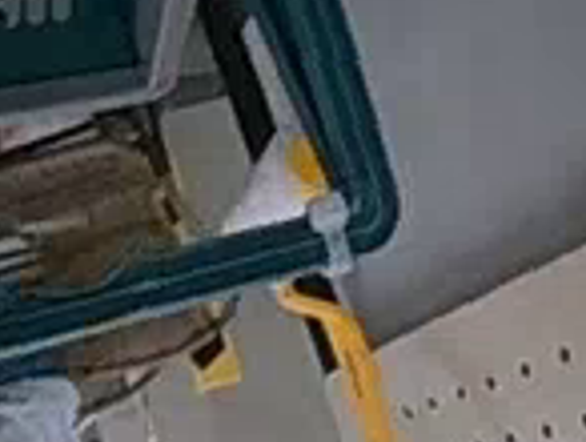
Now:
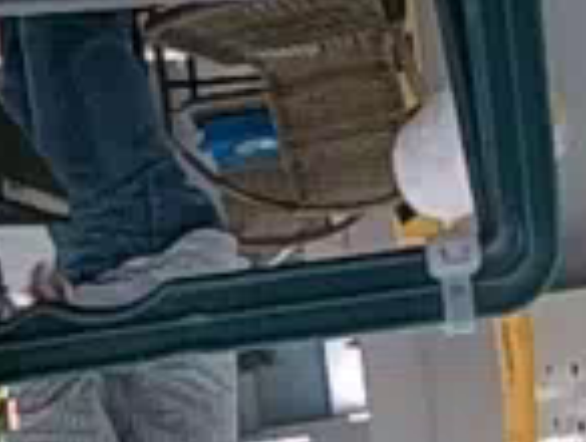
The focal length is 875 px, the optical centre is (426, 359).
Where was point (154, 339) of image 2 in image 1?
[115, 303]
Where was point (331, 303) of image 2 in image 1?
[245, 259]
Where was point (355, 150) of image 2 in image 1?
hidden
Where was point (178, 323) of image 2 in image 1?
[132, 289]
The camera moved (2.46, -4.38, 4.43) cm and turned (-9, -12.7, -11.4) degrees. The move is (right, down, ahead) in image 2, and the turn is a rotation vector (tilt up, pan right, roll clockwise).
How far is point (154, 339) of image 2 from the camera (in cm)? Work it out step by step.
Match in image 1: (115, 303)
Lens distortion: small
Without the rotation = (115, 303) rotated by (9, 12.7, 11.4) degrees = (344, 128)
Disparity in y = 128 - 339 = -211 px
Pixels from centre = 128 - 359 = -231 px
Depth = (focal length * move down - pixels from centre * move ahead) / disparity = (875 * (-4.38) - (-231) * 4.43) / (-211) = (-3832.5 - (-1023.33)) / (-211) = -2809.17 / (-211) = 13.3 cm
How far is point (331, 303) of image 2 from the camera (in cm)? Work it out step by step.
Match in image 1: (245, 259)
Lens distortion: small
Without the rotation = (245, 259) rotated by (9, 12.7, 11.4) degrees = (475, 104)
Disparity in y = 104 - 303 = -199 px
Pixels from centre = 104 - 359 = -255 px
Depth = (focal length * move down - pixels from centre * move ahead) / disparity = (875 * (-4.38) - (-255) * 4.43) / (-199) = (-3832.5 - (-1129.65)) / (-199) = -2702.85 / (-199) = 13.6 cm
